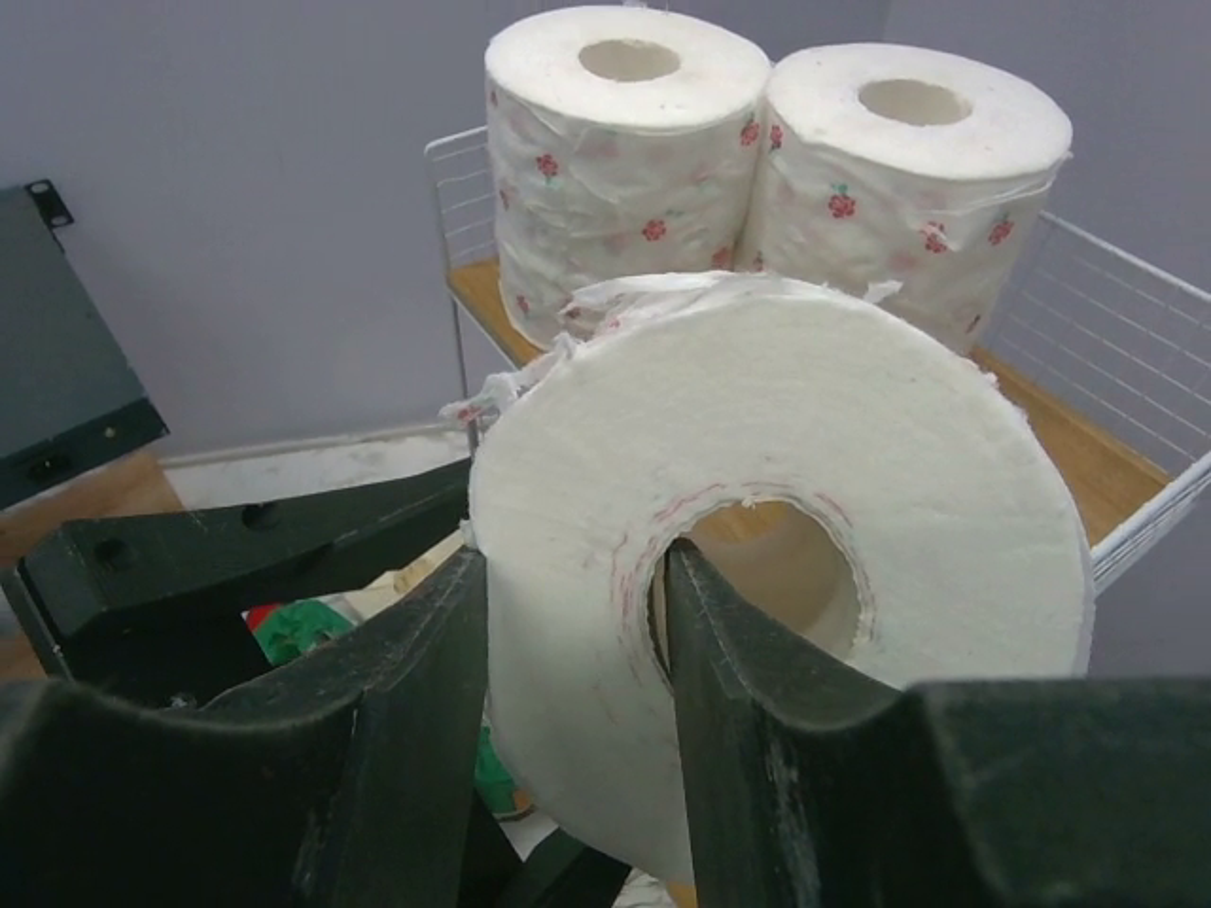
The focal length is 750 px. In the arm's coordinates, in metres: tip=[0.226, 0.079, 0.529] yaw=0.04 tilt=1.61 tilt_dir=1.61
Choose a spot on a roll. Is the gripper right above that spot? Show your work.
Roll: pixel (625, 127)
Going straight down, the gripper lands at: (580, 556)
Offset right in the picture ≈ 0.012 m
Offset up in the picture ≈ 0.166 m
Picture right, in the arm's axes = (cos(yaw), sin(yaw)) = (cos(0.04), sin(0.04)) = (0.999, 0.040)
Picture up, in the arm's axes = (-sin(yaw), cos(yaw)) = (-0.040, 0.999)
Move = offset right · picture right + offset up · picture up = 0.012 · (0.999, 0.040) + 0.166 · (-0.040, 0.999) = (0.005, 0.166) m
New position = tip + move = (0.226, 0.079) + (0.005, 0.166) = (0.231, 0.245) m
Length of the move = √(0.005² + 0.166²) = 0.166 m
Lined up (within 0.02 m)? 0.166 ≥ 0.02, so no
